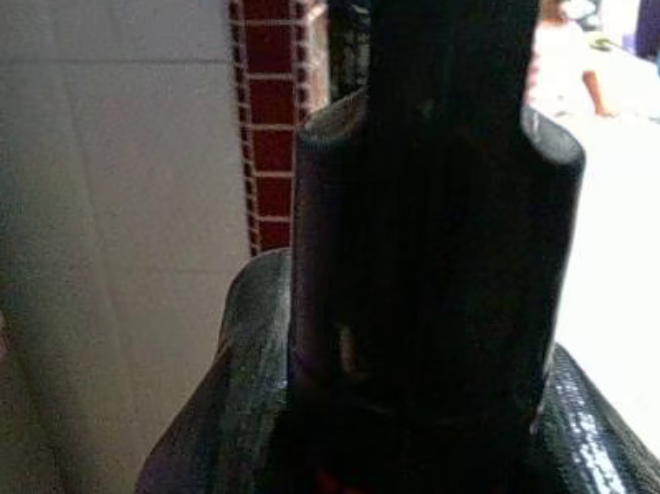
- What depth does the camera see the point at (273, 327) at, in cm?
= 7.2
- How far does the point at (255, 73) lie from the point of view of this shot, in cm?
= 68.1
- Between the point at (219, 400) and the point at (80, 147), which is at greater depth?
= point at (80, 147)
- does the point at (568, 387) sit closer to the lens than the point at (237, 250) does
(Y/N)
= Y
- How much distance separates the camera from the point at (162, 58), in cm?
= 69.6
